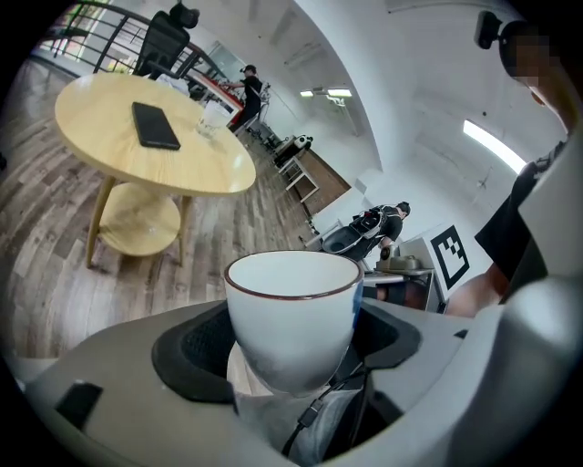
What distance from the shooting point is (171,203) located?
1.824ft

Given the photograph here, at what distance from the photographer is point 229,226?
48.57 inches

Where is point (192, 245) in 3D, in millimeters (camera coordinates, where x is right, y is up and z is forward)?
(-688, -90, 818)

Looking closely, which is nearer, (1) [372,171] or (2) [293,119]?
(1) [372,171]

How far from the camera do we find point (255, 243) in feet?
4.650

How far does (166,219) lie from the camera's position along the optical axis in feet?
1.624

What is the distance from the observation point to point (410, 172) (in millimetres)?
2394

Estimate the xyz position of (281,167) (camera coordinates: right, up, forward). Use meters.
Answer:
(-0.433, 2.331, 4.613)

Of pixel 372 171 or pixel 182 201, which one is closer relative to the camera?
pixel 182 201

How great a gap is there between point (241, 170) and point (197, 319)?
1.307ft

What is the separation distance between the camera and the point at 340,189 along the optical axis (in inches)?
138.07

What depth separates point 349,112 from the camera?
296.2 cm

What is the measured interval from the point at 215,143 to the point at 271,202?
2166 millimetres

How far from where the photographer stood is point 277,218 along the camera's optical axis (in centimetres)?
222.7

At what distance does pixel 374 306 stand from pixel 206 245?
1093 mm

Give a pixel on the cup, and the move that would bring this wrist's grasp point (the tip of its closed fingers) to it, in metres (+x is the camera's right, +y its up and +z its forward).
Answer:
[292,314], offset (-0.008, 0.024, -0.065)

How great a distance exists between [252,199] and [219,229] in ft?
3.122

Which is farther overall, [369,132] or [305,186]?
[305,186]
